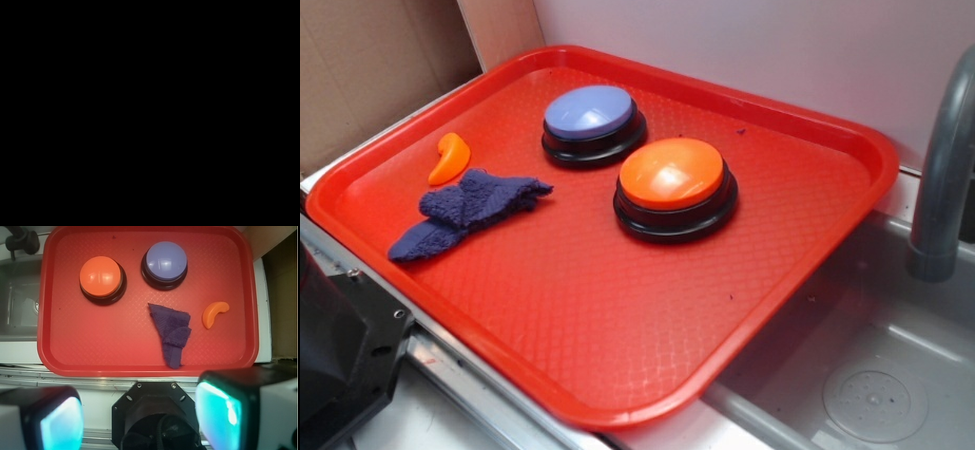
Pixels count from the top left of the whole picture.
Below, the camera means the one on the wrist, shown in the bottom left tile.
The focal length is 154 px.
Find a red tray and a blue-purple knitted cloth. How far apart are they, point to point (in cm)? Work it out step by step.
Red tray: pixel (93, 352), depth: about 29.8 cm
Blue-purple knitted cloth: pixel (173, 331), depth: about 27.7 cm
Offset across the image: about 15.7 cm
Depth offset = 29.8 - 27.7 = 2.1 cm
Total distance = sqrt(offset across the image^2 + depth offset^2) = sqrt(15.7^2 + 2.1^2) = 15.8 cm
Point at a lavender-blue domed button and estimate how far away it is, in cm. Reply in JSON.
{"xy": [165, 264], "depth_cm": 26.4}
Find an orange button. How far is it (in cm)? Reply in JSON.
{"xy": [101, 278], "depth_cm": 25.9}
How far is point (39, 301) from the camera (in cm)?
29.0
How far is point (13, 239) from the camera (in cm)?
27.7
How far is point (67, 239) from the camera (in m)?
0.304
